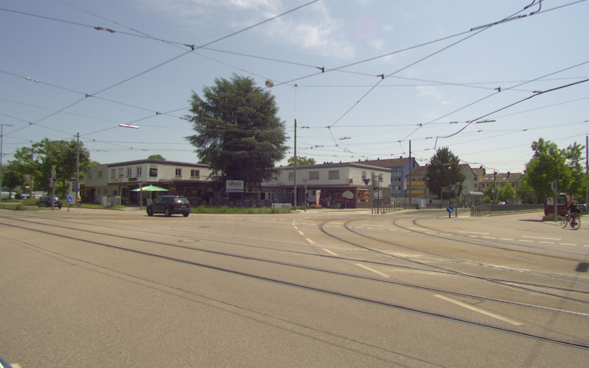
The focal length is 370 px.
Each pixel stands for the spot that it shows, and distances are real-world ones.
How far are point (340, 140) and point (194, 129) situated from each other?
1955 cm

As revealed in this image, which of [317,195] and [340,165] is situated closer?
[317,195]

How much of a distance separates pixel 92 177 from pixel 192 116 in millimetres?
30803

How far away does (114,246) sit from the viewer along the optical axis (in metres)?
11.0

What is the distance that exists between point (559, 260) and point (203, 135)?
175 feet

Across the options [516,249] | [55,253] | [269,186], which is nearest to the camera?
[55,253]

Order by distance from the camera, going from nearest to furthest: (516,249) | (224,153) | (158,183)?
(516,249), (224,153), (158,183)

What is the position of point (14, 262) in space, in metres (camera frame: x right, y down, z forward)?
(-5.96, 1.63, 8.01)

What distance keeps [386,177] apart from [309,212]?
24.3 meters

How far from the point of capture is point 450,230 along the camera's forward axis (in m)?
20.2

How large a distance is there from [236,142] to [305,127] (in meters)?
30.0

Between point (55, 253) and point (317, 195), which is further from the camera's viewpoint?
point (317, 195)

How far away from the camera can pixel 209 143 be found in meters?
51.6

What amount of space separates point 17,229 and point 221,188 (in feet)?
130

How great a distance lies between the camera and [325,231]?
59.4ft

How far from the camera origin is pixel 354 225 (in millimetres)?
22618

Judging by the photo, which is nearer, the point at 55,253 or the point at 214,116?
the point at 55,253

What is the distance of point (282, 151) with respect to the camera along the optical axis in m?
54.6

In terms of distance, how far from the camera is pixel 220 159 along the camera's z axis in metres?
50.9

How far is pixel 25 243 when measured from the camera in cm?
1134

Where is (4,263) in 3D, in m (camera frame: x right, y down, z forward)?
(-6.09, 1.62, 7.90)

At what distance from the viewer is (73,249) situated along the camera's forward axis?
10.3 meters

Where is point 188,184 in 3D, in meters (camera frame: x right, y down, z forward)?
(-16.10, 0.12, 56.87)
